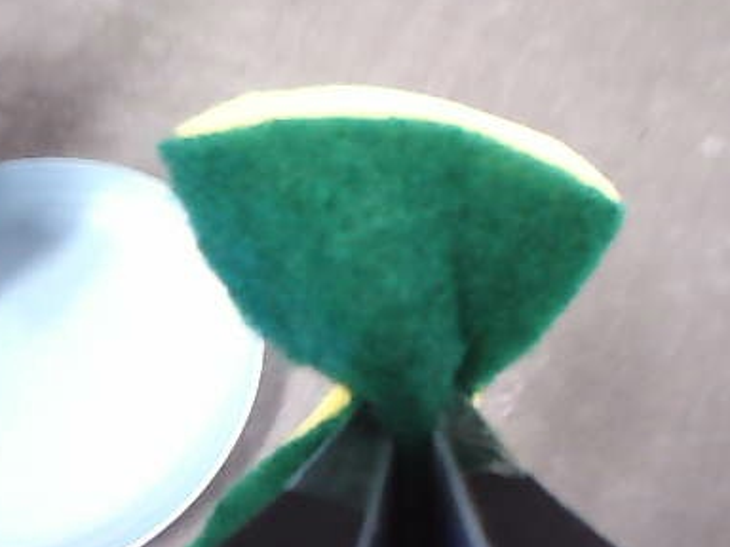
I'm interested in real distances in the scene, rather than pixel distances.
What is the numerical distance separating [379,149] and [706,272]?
0.37 m

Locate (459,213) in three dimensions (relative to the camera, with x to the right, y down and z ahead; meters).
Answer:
(0.013, -0.008, 0.118)

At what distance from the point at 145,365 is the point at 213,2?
0.779 feet

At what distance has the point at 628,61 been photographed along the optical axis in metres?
0.51

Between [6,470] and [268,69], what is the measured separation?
0.828ft

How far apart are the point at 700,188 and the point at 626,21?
13.0 cm

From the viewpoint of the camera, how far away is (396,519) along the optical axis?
0.379 ft

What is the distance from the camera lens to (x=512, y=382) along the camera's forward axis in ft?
1.33

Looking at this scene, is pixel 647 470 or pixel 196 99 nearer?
pixel 647 470

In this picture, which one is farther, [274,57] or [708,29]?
[708,29]

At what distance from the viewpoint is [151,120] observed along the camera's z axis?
0.47 meters

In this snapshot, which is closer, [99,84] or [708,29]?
[99,84]

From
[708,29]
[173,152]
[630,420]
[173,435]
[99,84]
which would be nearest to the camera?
[173,152]

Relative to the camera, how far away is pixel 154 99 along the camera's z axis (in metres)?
0.47

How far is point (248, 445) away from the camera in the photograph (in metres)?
0.38

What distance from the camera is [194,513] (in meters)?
0.37

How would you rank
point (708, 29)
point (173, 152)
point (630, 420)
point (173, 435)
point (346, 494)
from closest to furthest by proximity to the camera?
point (346, 494) → point (173, 152) → point (173, 435) → point (630, 420) → point (708, 29)

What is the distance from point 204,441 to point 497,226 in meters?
0.27

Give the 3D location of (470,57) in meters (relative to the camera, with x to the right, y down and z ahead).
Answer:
(0.063, -0.130, 0.507)

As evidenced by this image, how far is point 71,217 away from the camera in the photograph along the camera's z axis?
423 millimetres

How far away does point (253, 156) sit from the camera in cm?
11.9

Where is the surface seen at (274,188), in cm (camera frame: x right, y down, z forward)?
(-1.2, -1.2, 11.8)

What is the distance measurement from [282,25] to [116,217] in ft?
0.54
